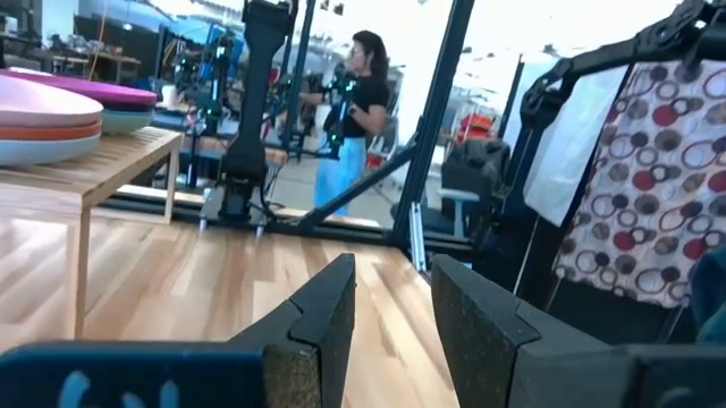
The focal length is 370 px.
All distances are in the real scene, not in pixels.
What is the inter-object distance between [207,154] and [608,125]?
7.052 feet

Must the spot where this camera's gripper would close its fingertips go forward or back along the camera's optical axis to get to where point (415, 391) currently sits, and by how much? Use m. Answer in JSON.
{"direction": "forward", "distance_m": 0.298}

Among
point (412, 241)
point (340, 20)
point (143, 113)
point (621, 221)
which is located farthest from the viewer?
point (340, 20)

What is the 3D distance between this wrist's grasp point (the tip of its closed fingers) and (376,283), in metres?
0.55

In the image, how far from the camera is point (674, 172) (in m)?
1.77

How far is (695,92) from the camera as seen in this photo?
172.2cm

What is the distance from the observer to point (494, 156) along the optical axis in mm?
2442

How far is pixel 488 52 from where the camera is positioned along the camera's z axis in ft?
11.55

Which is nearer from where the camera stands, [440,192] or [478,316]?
[478,316]

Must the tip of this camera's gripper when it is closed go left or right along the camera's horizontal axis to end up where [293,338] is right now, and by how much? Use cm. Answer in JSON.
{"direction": "left", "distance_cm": 2.2}

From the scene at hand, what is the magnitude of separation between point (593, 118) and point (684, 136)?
50.5 cm

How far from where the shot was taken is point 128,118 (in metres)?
0.49

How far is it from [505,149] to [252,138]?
205.1 cm

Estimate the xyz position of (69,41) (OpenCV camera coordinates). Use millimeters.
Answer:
(-2401, -1349, 2949)

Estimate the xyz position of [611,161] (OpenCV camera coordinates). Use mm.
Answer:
(1371, -255, 2023)

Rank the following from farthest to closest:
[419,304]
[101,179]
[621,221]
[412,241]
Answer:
[621,221]
[412,241]
[419,304]
[101,179]

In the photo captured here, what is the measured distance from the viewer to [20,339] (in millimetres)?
351

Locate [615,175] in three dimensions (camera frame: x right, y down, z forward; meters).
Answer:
(1.375, -0.177, 2.001)

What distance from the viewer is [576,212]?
220.0 cm

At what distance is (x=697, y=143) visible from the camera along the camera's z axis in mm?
1705

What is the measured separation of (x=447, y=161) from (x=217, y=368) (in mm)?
2914

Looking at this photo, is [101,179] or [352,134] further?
[352,134]

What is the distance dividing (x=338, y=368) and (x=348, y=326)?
0.52 inches

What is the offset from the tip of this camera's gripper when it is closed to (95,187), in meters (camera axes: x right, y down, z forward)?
(-0.242, -0.036, 0.204)

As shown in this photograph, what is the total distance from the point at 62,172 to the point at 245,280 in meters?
0.29

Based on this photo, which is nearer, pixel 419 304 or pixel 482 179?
pixel 419 304

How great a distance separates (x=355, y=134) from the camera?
2230 millimetres
